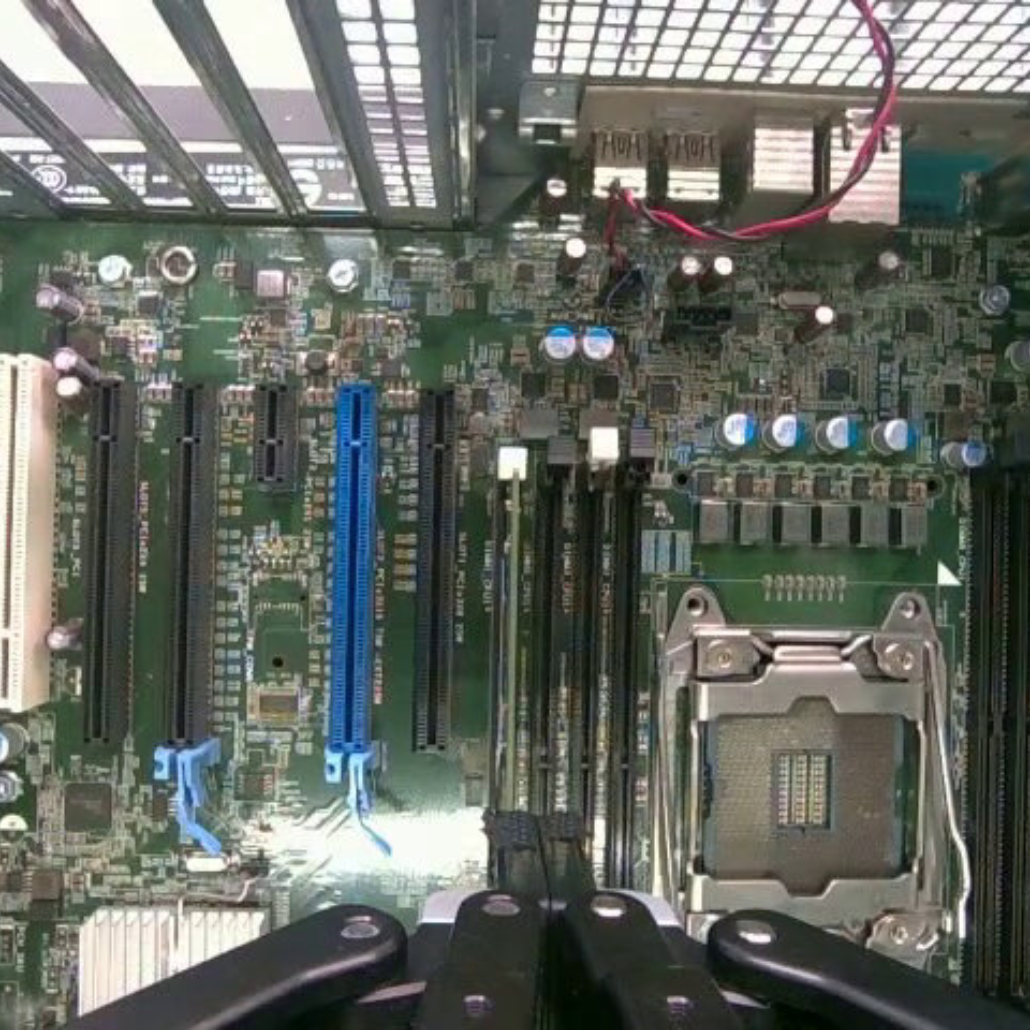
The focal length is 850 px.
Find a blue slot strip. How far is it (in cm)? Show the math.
Pixel: (355, 488)
Edges: (347, 769), (360, 386)
Size in the image = sqrt((360 - 347)^2 + (769 - 386)^2) = 383 px
Actual size: about 9.5 cm
Depth = focal length * actual size / size in the image = 850 * 9.5 / 383 = 21.1 cm
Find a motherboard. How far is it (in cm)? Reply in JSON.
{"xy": [350, 535], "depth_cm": 21.1}
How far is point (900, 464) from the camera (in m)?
0.223
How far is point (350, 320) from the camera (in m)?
0.219
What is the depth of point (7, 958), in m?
0.214
